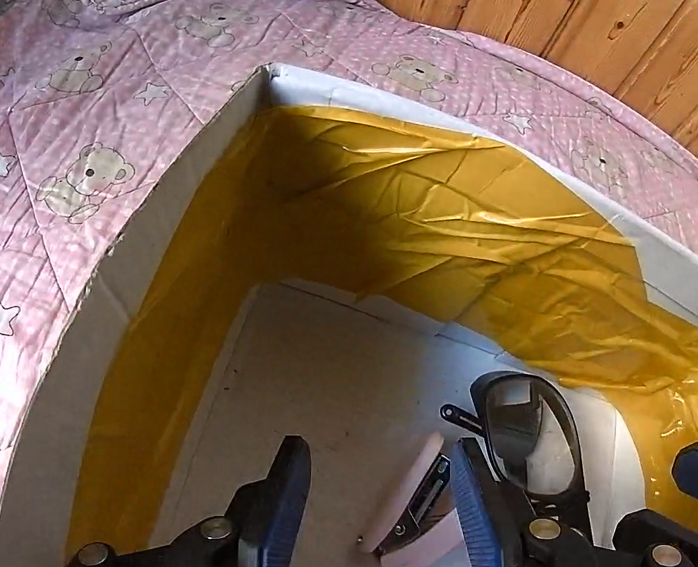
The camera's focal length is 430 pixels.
Which lies at the greater depth: the clipper @ (414, 512) or the spot at (81, 424)?
[A] the spot at (81, 424) [B] the clipper @ (414, 512)
B
Where along the depth axis is the spot at (555, 417), counting from the camera?
[A] 29 centimeters [B] 19 centimeters [C] 44 centimeters [D] 12 centimeters
B
How far does the camera sit from the spot at (203, 295)?
[A] 6 centimeters [B] 13 centimeters
B
